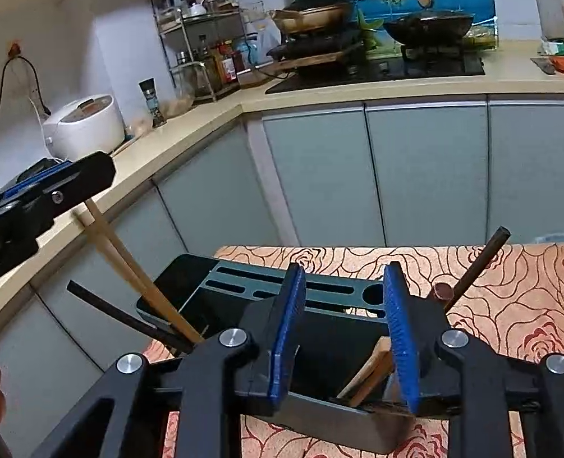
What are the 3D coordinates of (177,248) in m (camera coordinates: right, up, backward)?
(-0.302, -0.061, -0.968)

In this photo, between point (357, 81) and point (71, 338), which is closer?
point (71, 338)

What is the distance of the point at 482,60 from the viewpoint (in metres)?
0.921

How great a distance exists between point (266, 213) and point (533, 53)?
123.2cm

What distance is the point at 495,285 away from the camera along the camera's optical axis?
1.210 ft

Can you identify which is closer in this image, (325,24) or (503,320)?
(503,320)

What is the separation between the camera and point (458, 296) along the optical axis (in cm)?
17.2

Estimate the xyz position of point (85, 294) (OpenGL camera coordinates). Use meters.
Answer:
(-0.139, -0.048, -0.210)

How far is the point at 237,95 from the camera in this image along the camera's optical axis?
1265 millimetres

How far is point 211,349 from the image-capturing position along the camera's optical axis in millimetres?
78

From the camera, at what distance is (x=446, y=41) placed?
2.993ft

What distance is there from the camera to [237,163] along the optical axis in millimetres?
1183

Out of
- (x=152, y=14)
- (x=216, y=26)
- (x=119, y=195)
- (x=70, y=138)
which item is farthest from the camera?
(x=216, y=26)

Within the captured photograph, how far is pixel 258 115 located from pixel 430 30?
0.637 m

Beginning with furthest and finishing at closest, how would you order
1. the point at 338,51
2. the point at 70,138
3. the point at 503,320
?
the point at 338,51 > the point at 70,138 > the point at 503,320

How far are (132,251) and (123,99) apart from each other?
650 mm

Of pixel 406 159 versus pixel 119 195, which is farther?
pixel 406 159

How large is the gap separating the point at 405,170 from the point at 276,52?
0.620 m

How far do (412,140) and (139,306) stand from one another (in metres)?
0.898

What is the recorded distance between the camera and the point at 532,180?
828 mm

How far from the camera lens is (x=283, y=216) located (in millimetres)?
1380

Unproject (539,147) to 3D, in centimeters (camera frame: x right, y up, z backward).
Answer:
(72.3, 21.8, -76.2)

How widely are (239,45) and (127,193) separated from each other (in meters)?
1.011
